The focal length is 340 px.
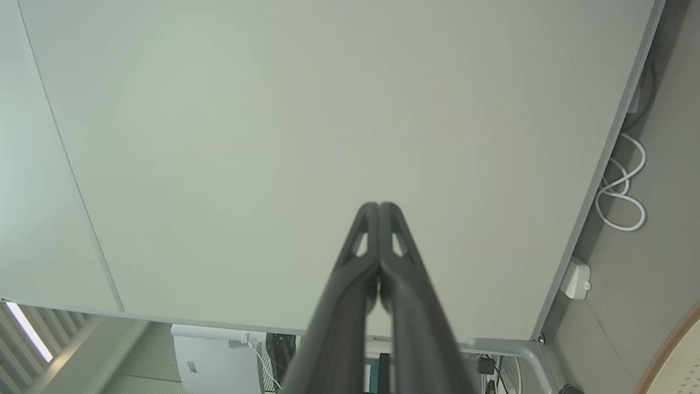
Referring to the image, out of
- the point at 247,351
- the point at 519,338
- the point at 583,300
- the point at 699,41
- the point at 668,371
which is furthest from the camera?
the point at 247,351

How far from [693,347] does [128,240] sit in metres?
1.09

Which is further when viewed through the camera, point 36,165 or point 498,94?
point 36,165

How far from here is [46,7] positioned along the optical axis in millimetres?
618

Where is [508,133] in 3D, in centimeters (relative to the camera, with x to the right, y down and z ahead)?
(31.4, -12.6, 64.2)

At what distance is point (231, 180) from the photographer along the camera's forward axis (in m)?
0.76

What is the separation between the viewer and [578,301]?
2.669 feet

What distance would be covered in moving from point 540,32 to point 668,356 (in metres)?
0.53

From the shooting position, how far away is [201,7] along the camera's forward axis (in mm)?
599

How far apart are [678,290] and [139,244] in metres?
1.15

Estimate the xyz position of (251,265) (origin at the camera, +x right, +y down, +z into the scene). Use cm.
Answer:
(-24.7, 17.2, 87.4)

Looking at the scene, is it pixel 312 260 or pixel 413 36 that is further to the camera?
pixel 312 260

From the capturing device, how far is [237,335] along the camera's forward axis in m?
1.08

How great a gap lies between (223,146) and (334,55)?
0.969ft

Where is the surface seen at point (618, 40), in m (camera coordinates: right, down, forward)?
(0.474, -0.279, 0.542)

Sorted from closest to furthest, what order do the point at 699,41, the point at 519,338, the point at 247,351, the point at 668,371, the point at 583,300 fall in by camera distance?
the point at 668,371 < the point at 699,41 < the point at 583,300 < the point at 519,338 < the point at 247,351

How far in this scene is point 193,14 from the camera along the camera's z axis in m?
0.60

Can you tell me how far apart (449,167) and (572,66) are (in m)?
0.29

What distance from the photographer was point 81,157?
76.5 centimetres

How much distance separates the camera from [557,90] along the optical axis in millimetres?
593

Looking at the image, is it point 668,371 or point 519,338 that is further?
point 519,338

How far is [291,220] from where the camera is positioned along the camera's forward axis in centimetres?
79.5

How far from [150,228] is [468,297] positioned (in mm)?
805
